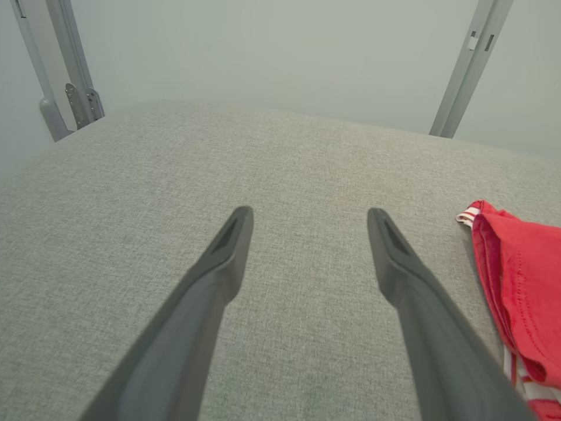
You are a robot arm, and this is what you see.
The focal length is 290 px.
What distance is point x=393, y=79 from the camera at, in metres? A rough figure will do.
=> 0.67 m from the camera.
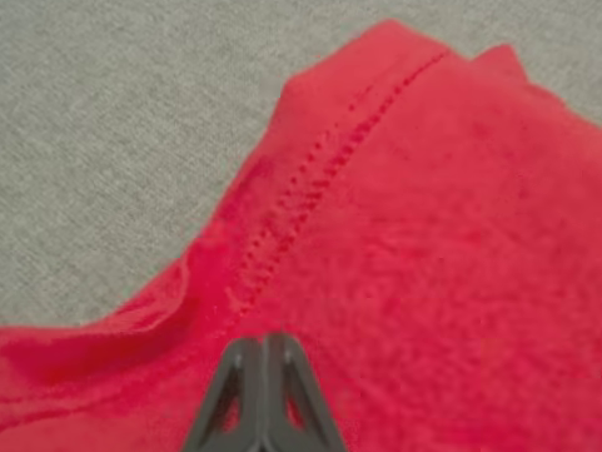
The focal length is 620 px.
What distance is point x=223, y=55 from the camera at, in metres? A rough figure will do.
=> 0.20 m from the camera.
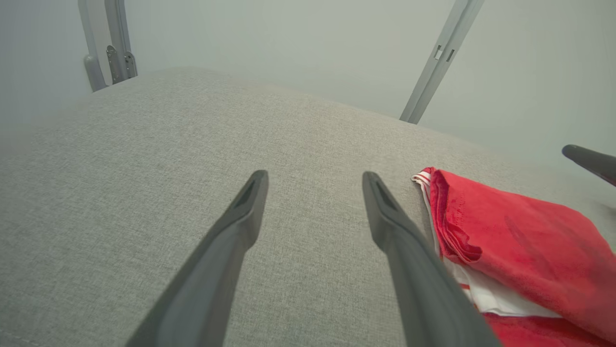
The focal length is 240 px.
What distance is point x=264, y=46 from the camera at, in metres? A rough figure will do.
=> 0.74 m from the camera.
